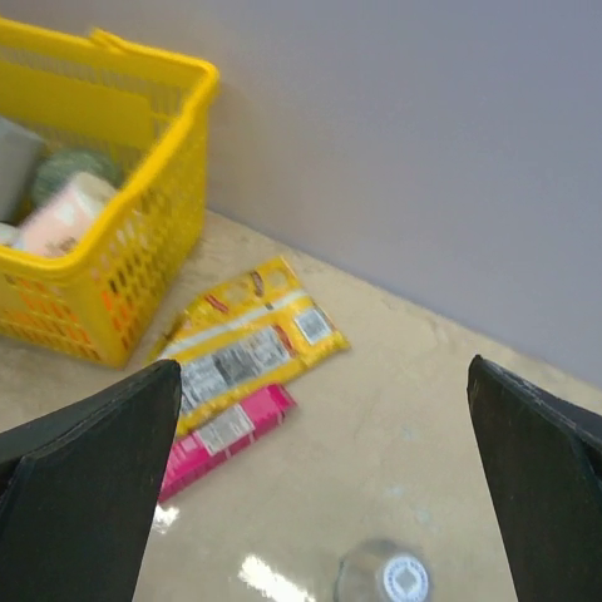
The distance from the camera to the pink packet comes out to 0.507 metres.
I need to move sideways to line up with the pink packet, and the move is 0.134 metres to the left.
